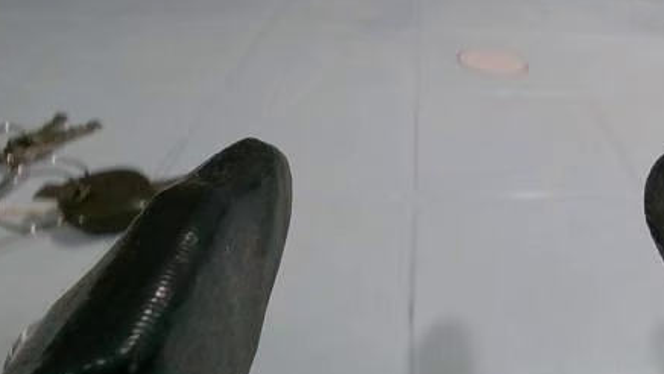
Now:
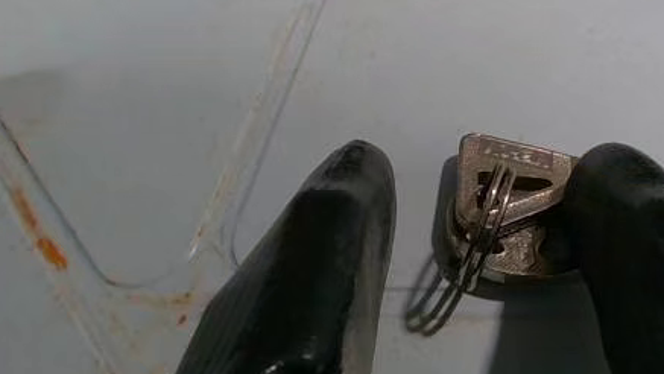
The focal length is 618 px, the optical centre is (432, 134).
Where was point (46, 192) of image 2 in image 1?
out of view
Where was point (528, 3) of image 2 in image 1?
hidden
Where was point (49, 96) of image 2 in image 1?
out of view
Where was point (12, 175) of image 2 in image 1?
out of view
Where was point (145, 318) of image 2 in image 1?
out of view
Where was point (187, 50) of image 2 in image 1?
out of view
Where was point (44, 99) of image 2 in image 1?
out of view
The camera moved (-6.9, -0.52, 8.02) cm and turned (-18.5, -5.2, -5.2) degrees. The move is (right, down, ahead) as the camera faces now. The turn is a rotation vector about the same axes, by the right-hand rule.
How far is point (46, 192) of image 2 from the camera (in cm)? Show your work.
Match in image 1: out of view, so can't triangulate
Depth by eye ~ 10.3 cm
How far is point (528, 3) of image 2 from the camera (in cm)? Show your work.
Match in image 1: hidden, so can't triangulate
Depth by eye ~ 15.5 cm
